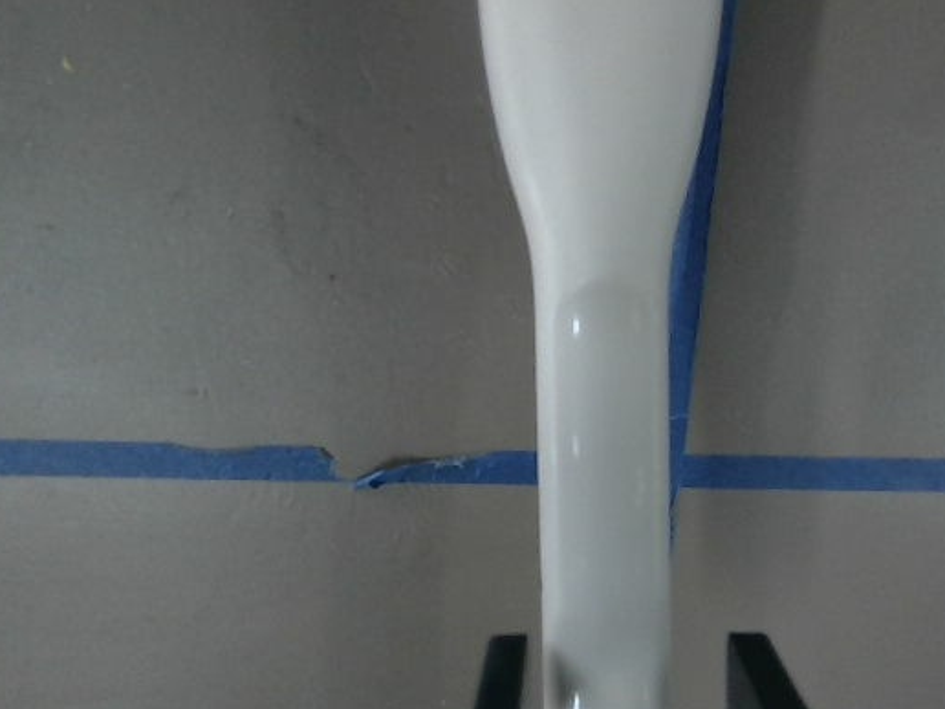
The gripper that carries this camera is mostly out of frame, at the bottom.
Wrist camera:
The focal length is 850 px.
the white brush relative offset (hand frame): 0.6 cm to the left, 12.5 cm up and 1.4 cm forward.
